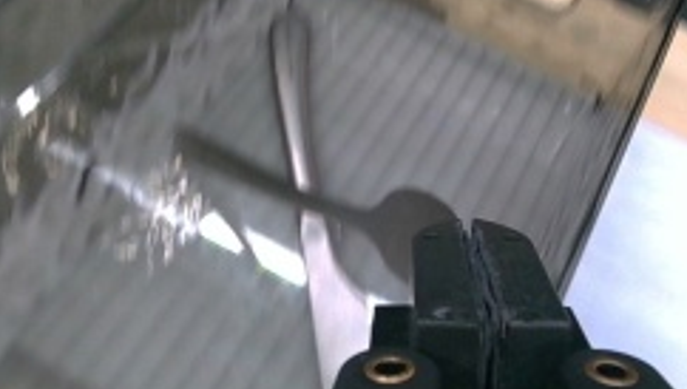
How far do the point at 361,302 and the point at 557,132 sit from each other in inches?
4.70

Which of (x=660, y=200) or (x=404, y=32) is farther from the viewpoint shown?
(x=404, y=32)

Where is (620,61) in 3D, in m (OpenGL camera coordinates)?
(0.122, 0.059, -0.264)

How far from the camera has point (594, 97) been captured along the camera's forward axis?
279 mm

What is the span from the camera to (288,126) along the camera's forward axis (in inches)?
10.45

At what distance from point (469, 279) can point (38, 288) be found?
0.19 metres

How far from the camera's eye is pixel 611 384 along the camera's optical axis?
65mm

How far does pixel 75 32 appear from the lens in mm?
230

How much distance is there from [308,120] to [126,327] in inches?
4.29

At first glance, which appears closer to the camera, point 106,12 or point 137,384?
point 137,384

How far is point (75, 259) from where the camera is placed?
23.3 cm

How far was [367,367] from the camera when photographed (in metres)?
0.07

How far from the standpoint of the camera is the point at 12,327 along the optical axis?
22.1 cm

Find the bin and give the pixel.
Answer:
[597,97]

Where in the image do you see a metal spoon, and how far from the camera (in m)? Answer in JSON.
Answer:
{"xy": [398, 217], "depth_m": 0.249}

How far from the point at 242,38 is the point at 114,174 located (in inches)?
3.14

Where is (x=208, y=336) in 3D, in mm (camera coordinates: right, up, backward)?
(-47, -51, -223)

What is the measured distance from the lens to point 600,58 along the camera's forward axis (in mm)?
268

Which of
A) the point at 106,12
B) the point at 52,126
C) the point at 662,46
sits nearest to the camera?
the point at 662,46
